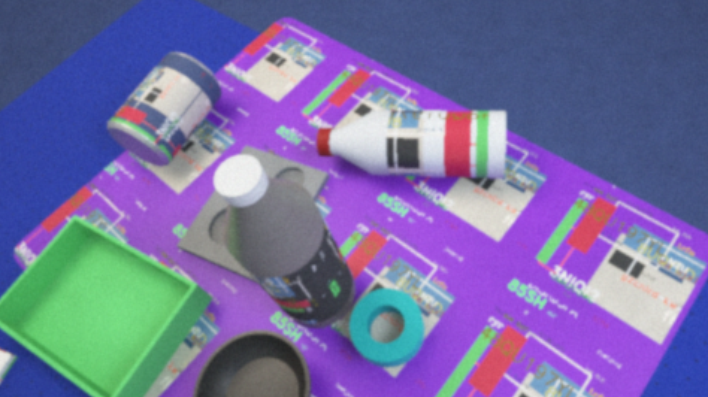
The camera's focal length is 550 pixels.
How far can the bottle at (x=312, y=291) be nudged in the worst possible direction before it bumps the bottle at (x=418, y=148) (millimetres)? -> 84
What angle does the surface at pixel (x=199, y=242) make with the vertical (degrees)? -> 90
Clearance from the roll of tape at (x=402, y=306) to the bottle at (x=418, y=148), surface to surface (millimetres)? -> 113
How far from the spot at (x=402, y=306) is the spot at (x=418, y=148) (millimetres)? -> 143
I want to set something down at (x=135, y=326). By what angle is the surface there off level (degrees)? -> 0
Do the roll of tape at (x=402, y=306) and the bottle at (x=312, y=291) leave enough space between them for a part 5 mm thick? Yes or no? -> yes
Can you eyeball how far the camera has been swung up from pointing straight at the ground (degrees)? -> 32
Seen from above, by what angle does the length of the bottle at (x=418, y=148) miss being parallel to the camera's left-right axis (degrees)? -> 9
